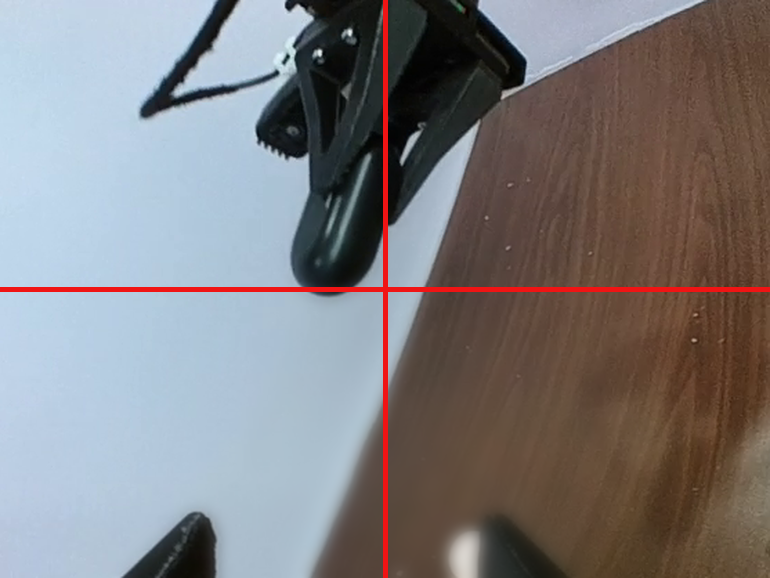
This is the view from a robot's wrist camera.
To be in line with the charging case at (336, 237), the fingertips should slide 0.4 centimetres to the left.
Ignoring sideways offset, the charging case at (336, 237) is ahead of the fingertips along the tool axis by 9.1 centimetres.
